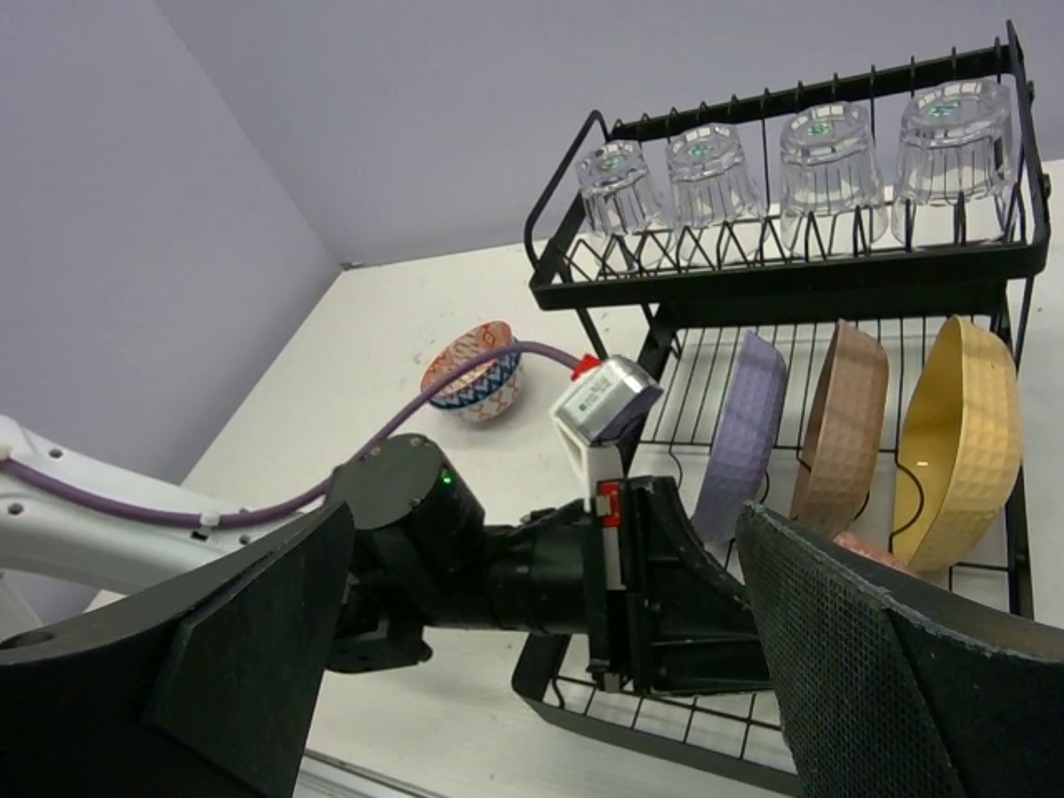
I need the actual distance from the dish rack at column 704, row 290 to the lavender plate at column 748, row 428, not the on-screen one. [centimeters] 9.4 cm
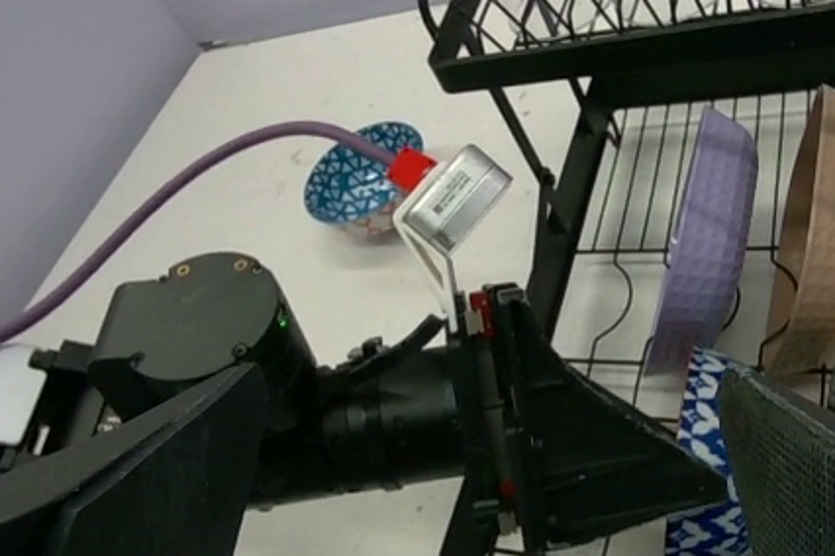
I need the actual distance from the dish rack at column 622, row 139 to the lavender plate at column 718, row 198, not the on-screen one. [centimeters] 26.1 cm
